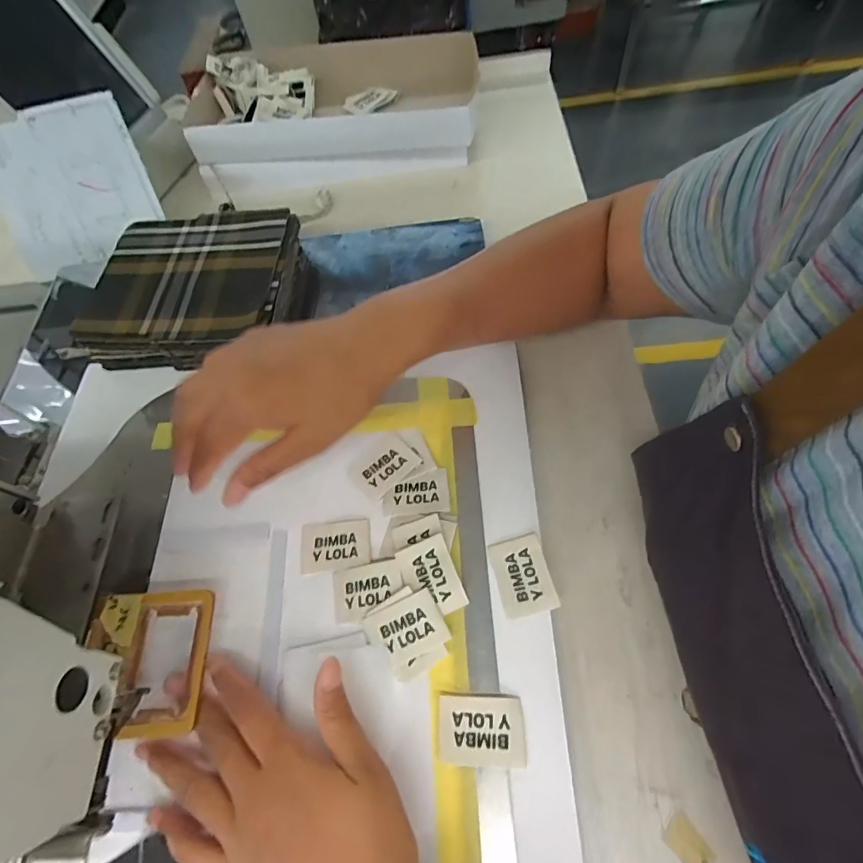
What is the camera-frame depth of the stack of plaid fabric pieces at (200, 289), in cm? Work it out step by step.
Edges: (70, 324), (315, 294)
Actual span across the view: about 22.9 cm
Apparent span = sqrt((315 - 70)^2 + (324 - 294)^2) = 247 px
Focal length: about 460 px
Distance = focal length * actual span / apparent span = 460 * 22.9 / 247 = 42.6 cm
